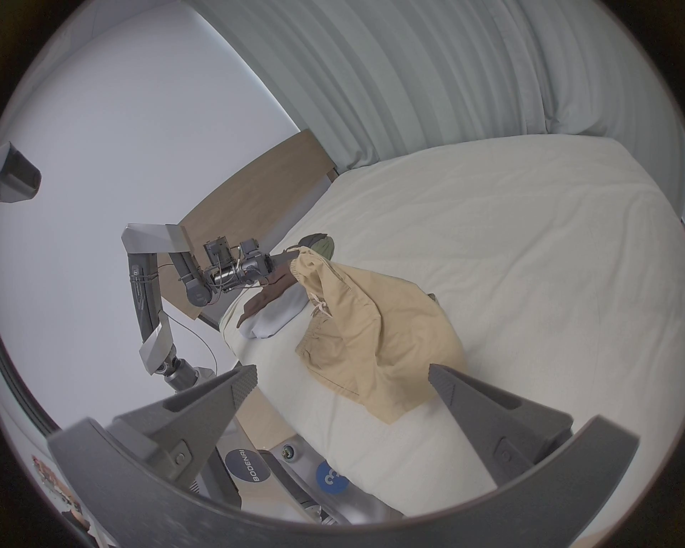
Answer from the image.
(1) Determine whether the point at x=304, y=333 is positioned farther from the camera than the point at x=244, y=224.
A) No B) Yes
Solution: A
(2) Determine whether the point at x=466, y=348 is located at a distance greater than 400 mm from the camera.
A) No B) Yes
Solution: A
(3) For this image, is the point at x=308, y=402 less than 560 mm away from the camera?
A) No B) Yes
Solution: B
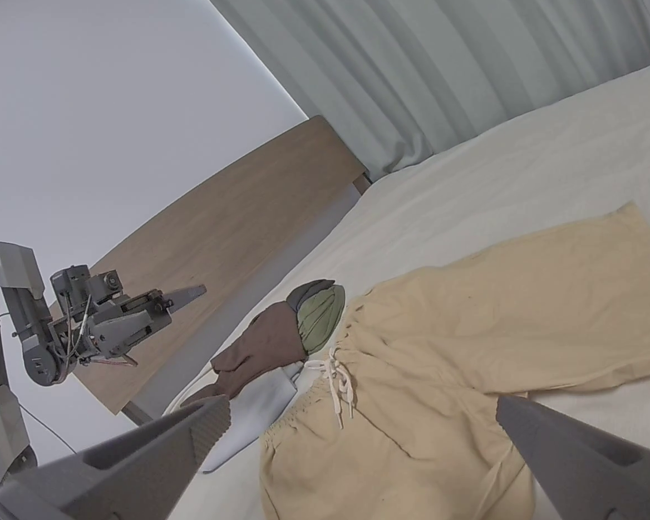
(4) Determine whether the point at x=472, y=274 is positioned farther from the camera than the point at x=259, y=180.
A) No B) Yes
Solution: A
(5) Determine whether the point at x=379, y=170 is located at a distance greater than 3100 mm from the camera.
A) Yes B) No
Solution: B
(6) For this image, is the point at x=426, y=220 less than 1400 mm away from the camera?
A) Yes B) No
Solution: A
